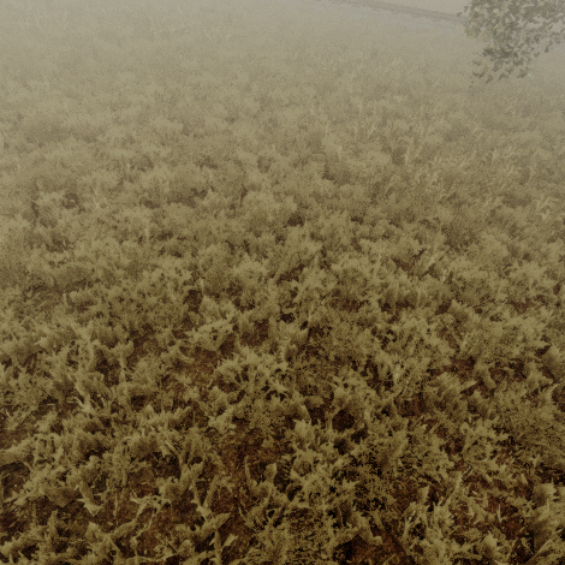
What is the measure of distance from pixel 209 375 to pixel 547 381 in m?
4.00

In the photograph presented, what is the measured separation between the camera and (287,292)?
16.5ft

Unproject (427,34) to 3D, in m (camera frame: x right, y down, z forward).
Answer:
(6.94, -11.88, 16.99)

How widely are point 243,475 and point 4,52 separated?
37.5 feet

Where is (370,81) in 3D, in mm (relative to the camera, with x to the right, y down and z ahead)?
(2971, -6760, 12155)

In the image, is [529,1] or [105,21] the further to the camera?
[105,21]

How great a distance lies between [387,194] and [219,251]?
379 centimetres

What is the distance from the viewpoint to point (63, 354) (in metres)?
4.06

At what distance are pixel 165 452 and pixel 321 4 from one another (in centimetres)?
2275

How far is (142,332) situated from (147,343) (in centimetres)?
18

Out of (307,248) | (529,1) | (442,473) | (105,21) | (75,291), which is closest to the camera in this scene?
(442,473)

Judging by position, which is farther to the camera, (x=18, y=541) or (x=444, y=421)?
(x=444, y=421)

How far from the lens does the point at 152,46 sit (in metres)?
11.3

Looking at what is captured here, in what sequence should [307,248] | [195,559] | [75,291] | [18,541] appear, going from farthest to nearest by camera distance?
[307,248] → [75,291] → [18,541] → [195,559]

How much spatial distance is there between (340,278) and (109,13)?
55.6ft

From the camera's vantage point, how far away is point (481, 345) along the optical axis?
4752mm

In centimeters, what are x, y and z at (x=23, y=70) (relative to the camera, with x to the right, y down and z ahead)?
(-634, -523, 934)

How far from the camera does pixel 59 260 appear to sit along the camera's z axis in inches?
200

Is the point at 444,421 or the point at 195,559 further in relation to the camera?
the point at 444,421

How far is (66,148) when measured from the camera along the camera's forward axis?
6.75m

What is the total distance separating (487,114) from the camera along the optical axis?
9867 mm

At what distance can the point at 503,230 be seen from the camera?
6.51 metres

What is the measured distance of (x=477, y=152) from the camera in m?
7.85
